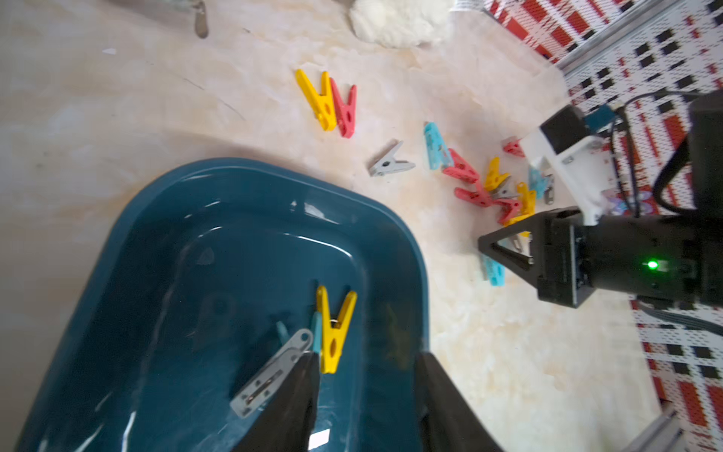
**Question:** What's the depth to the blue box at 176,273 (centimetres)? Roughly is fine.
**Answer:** 15 cm, roughly.

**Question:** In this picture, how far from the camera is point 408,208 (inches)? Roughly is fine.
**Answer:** About 10 in.

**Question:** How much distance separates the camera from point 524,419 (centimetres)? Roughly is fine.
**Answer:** That's 28 cm.

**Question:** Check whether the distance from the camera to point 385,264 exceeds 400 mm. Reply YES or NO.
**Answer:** NO

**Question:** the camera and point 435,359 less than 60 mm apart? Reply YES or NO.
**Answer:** NO

